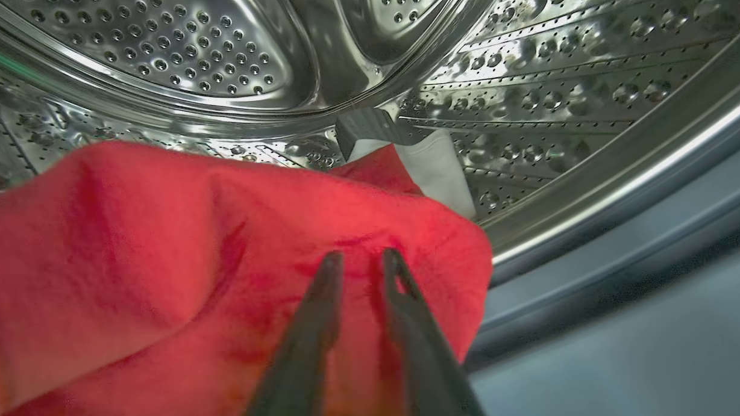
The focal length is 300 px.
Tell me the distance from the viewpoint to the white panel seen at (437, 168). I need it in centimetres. about 22.6 cm
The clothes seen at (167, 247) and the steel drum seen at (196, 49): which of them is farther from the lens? the steel drum
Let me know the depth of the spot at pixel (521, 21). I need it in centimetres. about 24.5 cm
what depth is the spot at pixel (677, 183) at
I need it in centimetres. about 8.6 cm
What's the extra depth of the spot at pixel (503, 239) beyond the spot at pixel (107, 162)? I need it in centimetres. about 3.3 cm
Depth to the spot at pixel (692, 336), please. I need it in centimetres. about 6.9 cm
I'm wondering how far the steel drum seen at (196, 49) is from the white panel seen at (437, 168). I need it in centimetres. about 26.2 cm
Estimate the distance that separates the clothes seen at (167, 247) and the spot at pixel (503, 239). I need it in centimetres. about 11.2 cm
